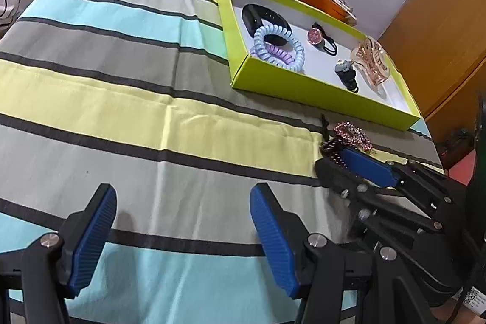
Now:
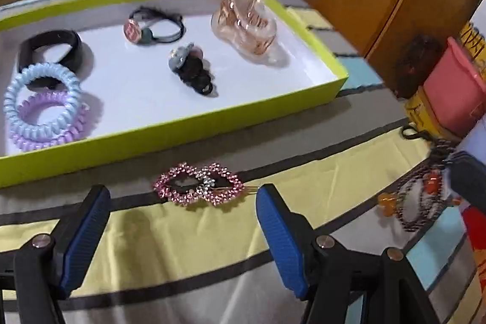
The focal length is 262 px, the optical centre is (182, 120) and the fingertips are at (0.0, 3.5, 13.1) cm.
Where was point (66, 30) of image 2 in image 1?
[276, 13]
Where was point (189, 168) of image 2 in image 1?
[350, 126]
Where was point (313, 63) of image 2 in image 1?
[400, 104]
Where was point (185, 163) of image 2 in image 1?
[348, 122]
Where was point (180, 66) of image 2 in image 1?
[345, 71]
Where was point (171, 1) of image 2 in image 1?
[330, 28]
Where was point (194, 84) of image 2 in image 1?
[349, 84]
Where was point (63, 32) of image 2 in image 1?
[274, 13]
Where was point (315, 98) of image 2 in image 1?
[401, 122]
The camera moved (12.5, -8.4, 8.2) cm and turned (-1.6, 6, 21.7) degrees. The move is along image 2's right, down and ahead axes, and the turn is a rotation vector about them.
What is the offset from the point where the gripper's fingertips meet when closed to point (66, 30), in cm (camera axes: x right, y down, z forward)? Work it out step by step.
Match in image 1: (276, 13)
Lens distortion: too large to triangulate
Estimated depth ≈ 19.9 cm
Right of the camera ≈ -9.9 cm
Down from the camera ≈ -7.7 cm
Offset = (right, down, depth) - fingertips = (-9.9, -7.7, 19.9) - (0.0, 3.5, 13.1) = (-9.9, -11.2, 6.8) cm
Between the fingers? no
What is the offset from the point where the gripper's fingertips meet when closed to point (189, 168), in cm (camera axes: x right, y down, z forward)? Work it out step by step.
Match in image 1: (350, 126)
Lens distortion: too large to triangulate
Estimated depth ≈ 14.6 cm
Right of the camera = (x - centre x) × depth / focal length = (189 - 182) × 14.6 / 262 = 0.4 cm
Down from the camera = (y - centre y) × depth / focal length = (168 - 120) × 14.6 / 262 = 2.7 cm
Offset = (right, down, depth) - fingertips = (0.4, 2.7, 14.6) - (0.0, 3.5, 13.1) = (0.4, -0.8, 1.5) cm
Between the fingers? no
